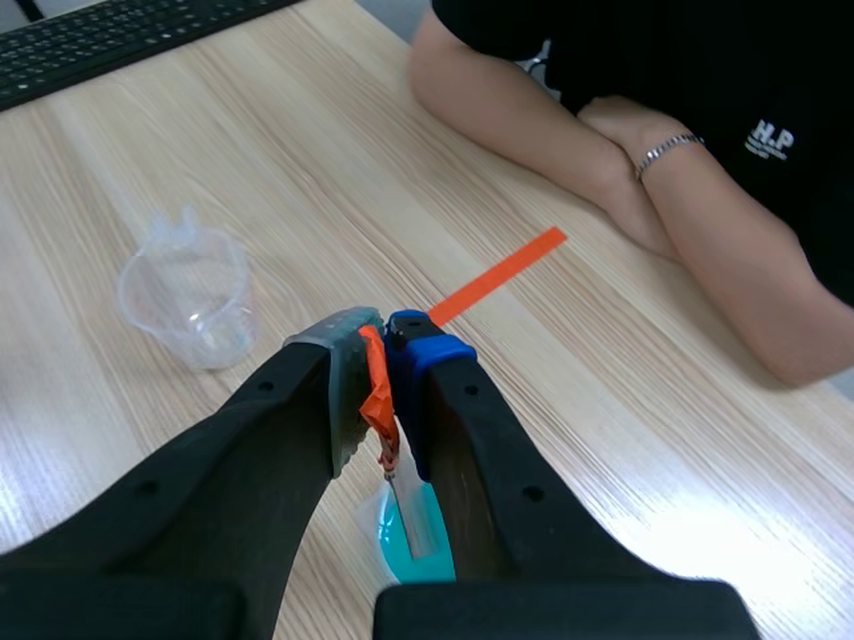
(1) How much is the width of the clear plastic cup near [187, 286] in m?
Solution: Around 0.11 m.
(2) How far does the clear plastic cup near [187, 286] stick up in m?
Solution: Around 0.09 m.
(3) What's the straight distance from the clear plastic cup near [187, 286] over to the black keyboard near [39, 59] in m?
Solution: Around 0.40 m.
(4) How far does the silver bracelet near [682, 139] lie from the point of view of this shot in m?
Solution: Around 0.46 m.
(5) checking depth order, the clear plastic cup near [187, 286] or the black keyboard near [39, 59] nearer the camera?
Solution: The clear plastic cup.
